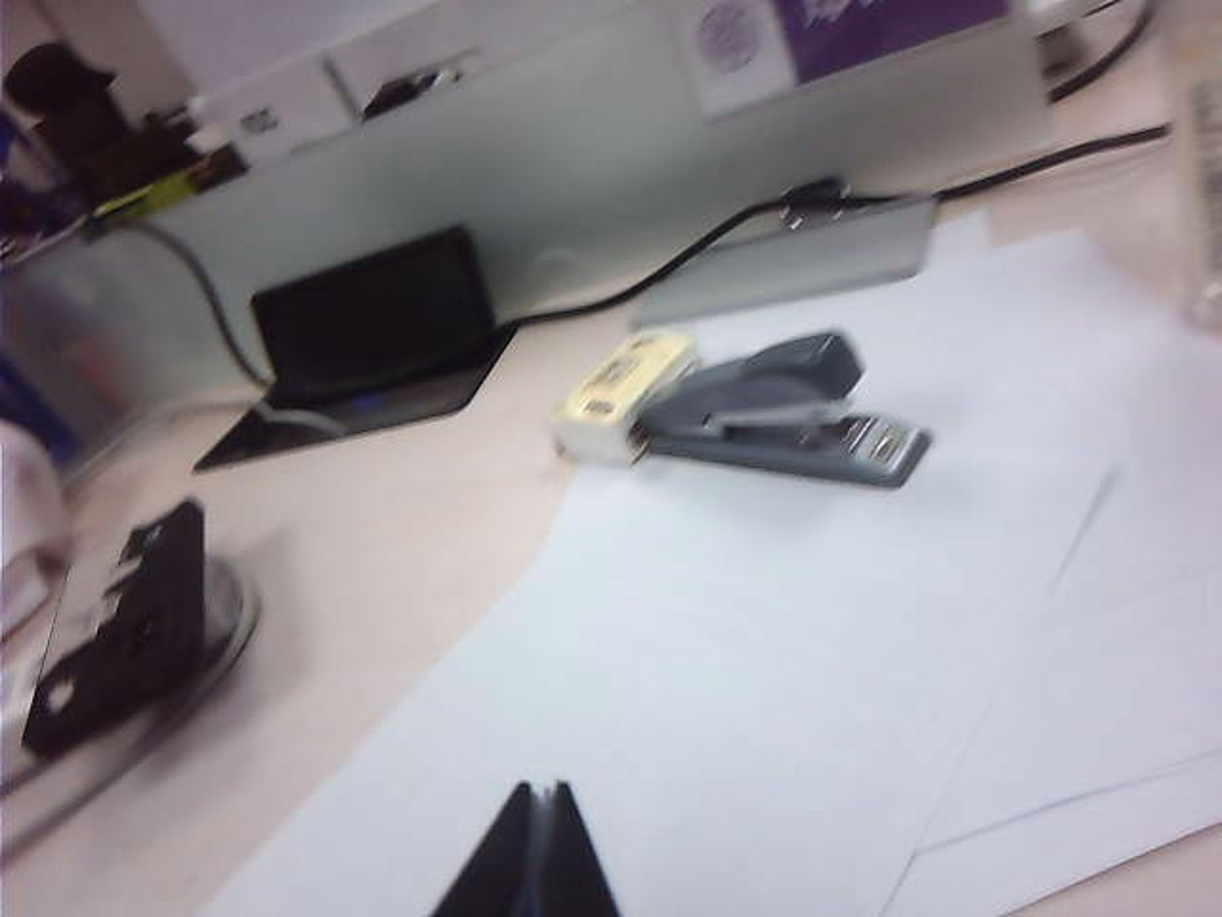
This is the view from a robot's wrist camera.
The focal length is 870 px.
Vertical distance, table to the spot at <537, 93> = 14 cm.
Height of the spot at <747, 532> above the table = 0 cm.
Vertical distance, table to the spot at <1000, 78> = 5 cm.
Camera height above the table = 23 cm.
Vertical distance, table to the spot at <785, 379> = 5 cm.
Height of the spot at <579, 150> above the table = 9 cm.
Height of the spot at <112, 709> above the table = 4 cm.
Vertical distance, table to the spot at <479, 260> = 4 cm.
